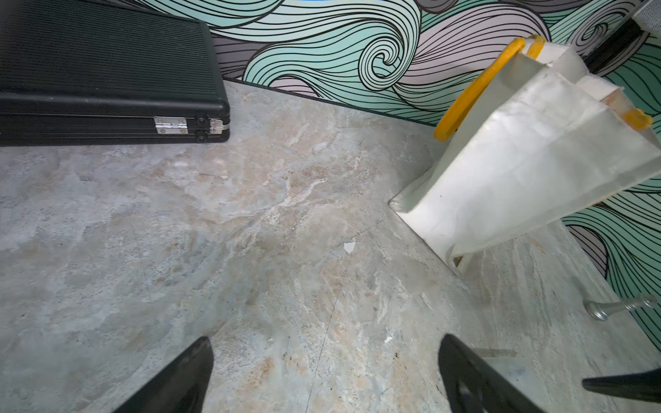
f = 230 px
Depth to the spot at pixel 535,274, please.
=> Around 40.9 cm.
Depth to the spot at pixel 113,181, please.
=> Around 26.5 cm.
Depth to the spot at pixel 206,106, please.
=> Around 28.7 cm.
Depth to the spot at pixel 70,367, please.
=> Around 18.0 cm.
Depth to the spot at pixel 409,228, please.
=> Around 36.7 cm.
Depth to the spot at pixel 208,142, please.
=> Around 32.8 cm.
